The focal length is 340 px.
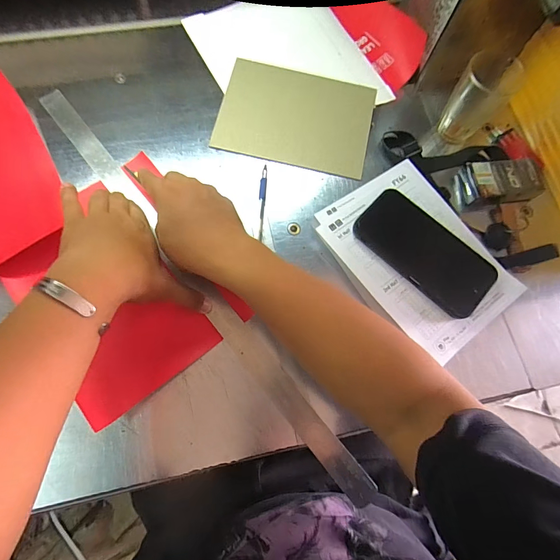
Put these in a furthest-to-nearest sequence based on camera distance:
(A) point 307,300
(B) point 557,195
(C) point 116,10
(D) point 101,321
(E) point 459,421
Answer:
(C) point 116,10 > (B) point 557,195 > (A) point 307,300 > (D) point 101,321 > (E) point 459,421

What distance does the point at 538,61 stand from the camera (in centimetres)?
44.9

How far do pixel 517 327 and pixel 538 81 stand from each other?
0.323m

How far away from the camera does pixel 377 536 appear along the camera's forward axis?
30.7 cm

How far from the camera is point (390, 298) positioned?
0.391 metres

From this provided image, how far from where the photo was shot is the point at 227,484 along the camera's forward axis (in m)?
0.450

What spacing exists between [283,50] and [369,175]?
22.8 cm

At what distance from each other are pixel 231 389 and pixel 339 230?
0.222m

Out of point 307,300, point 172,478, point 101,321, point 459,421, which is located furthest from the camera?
point 172,478

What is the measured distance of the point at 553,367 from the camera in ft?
1.300

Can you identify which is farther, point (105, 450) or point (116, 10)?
point (116, 10)

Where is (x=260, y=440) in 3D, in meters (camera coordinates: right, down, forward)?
(-0.021, 0.171, 0.363)

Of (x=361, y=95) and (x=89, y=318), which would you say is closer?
(x=89, y=318)

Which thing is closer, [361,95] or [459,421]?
[459,421]

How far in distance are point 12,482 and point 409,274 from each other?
386mm

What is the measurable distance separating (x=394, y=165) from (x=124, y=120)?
359 mm

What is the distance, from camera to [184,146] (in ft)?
1.487

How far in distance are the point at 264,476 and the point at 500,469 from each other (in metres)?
0.312

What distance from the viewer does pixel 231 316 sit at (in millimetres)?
397

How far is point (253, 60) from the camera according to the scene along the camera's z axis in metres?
0.493

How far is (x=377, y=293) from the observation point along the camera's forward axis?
39.3cm

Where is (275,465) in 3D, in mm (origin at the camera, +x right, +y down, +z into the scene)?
(-6, 242, 443)

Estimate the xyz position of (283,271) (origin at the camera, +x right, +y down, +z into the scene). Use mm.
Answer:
(3, -8, 318)
